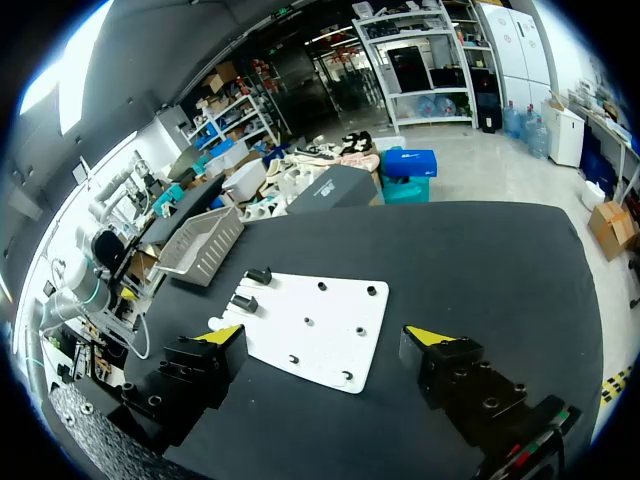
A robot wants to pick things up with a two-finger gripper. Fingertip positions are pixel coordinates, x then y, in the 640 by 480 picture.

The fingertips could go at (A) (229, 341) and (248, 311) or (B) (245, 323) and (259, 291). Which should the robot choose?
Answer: B

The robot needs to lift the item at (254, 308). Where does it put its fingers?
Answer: [[238, 321], [257, 291]]

